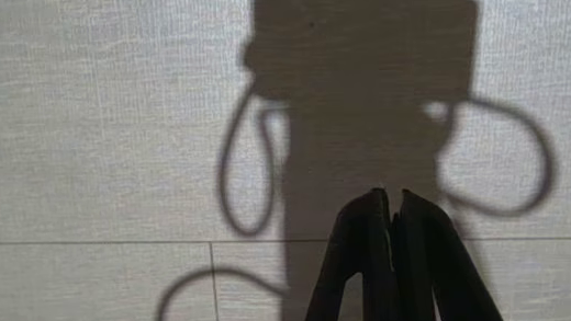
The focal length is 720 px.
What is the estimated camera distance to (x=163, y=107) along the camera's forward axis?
44.1cm

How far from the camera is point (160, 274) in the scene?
47.1 centimetres

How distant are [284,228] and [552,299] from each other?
183 millimetres

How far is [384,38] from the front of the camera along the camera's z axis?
1.379 ft

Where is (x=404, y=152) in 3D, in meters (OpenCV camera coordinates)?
(0.073, -0.004, 0.437)

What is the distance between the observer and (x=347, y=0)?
0.416 meters

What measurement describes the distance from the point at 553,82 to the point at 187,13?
0.710ft

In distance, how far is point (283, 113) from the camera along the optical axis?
436 mm

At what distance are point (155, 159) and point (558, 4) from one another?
0.253m

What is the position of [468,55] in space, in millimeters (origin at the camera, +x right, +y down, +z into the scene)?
(106, -60, 419)

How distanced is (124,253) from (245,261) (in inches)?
3.11

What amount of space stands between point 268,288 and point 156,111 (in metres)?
0.134

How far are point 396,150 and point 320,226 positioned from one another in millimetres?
68

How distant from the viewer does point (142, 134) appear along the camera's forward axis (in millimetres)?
446

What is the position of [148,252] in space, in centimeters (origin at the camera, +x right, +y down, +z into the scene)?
(-8.9, 6.1, 46.7)

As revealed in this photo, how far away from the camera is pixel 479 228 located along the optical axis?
446 millimetres

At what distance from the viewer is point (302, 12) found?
420mm

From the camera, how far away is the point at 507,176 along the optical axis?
1.430 feet
